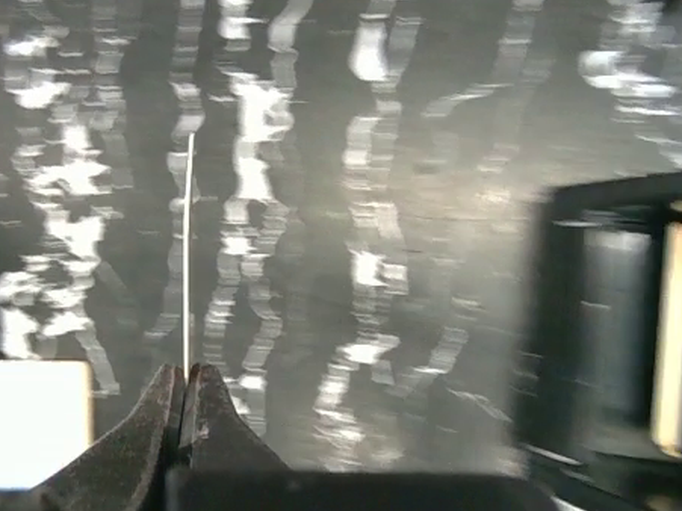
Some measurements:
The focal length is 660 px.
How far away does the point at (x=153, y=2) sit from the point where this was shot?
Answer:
Around 13.4 inches.
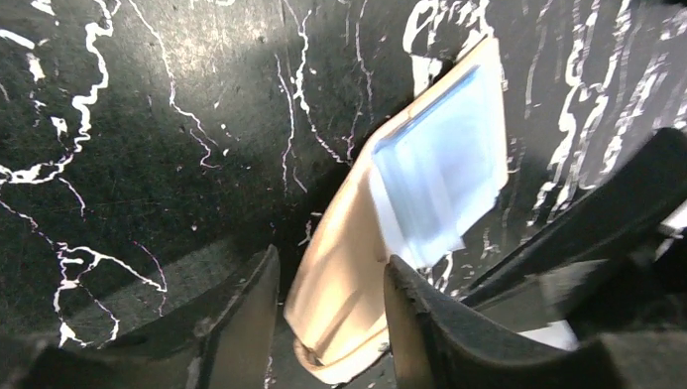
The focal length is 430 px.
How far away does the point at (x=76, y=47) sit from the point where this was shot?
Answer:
Around 4.1 inches.
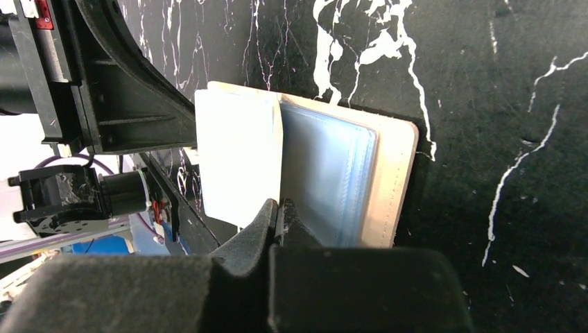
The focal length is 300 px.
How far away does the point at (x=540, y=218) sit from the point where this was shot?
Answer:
Around 3.4 inches.
